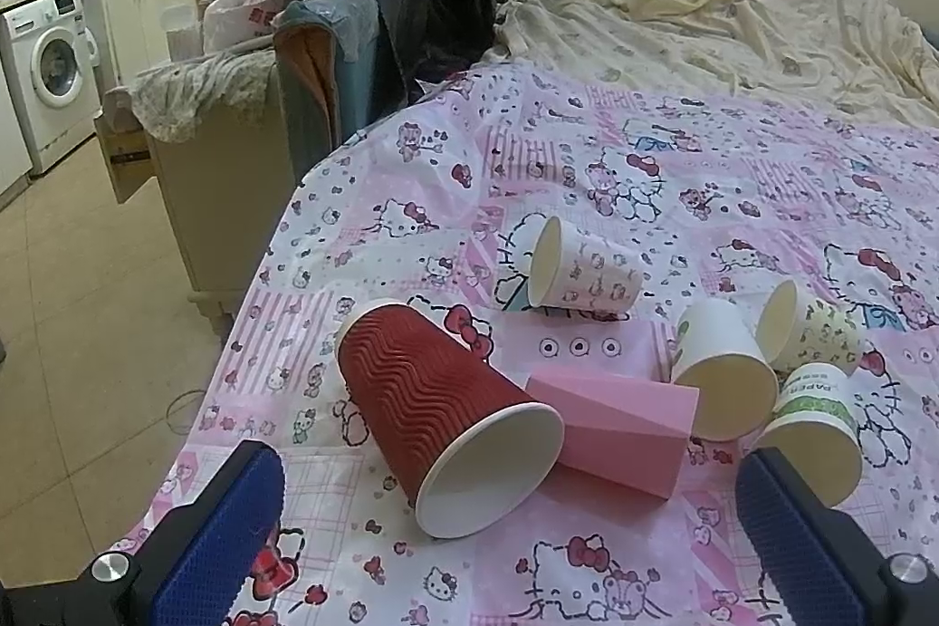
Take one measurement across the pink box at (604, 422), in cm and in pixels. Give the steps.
Real size ≈ 5.6 cm
Endpoints: (594, 474), (615, 375)
Size in the image = √((615 − 594)² + (474 − 375)²) = 101 px
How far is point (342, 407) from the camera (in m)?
0.327
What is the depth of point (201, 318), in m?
1.116
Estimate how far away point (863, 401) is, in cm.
36.5
